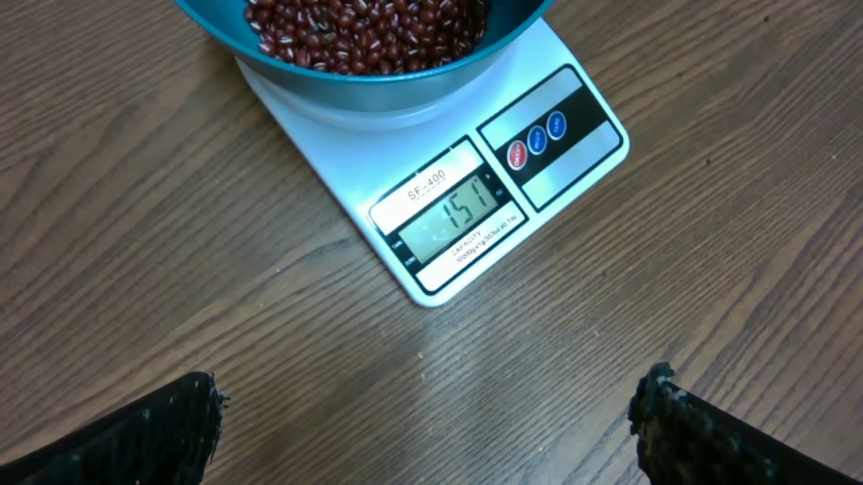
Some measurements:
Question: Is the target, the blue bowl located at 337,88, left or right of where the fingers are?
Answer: left

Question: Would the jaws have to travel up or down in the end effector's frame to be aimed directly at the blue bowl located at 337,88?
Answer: up

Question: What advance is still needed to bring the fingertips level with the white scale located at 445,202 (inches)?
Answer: 5.6 inches

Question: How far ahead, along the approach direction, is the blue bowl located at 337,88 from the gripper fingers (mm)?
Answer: 89 millimeters

